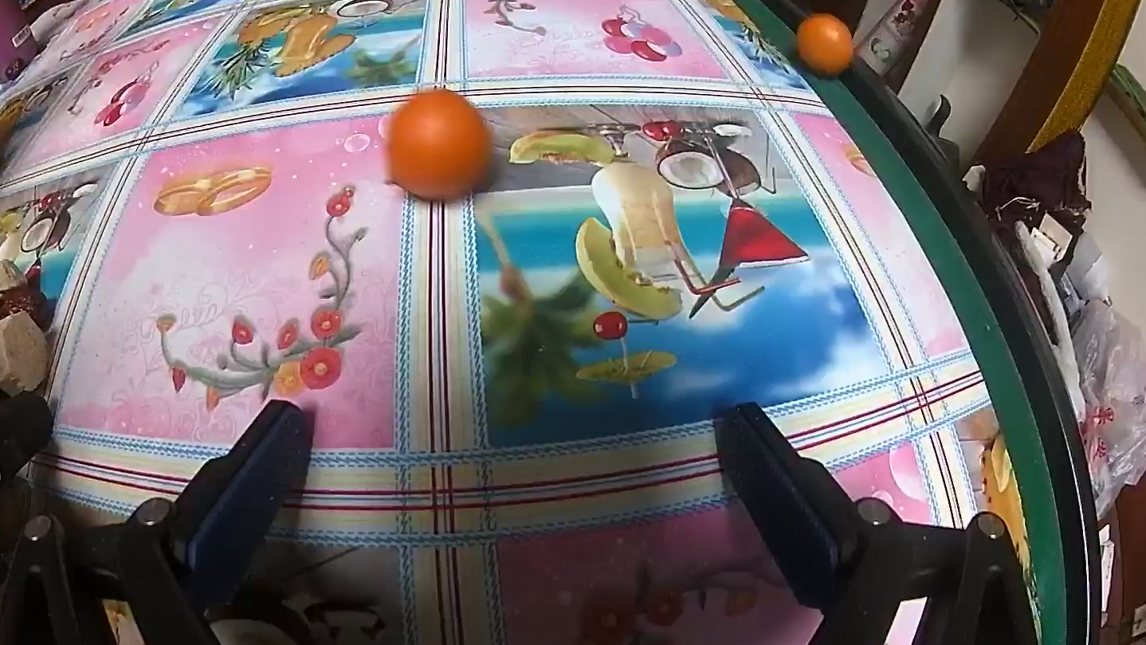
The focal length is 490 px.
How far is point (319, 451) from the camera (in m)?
0.11
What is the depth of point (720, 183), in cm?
16.2
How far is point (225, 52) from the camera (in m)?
0.22
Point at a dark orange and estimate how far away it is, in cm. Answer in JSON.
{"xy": [822, 36], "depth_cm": 20.2}
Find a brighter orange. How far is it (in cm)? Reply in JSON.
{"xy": [437, 136], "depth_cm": 13.8}
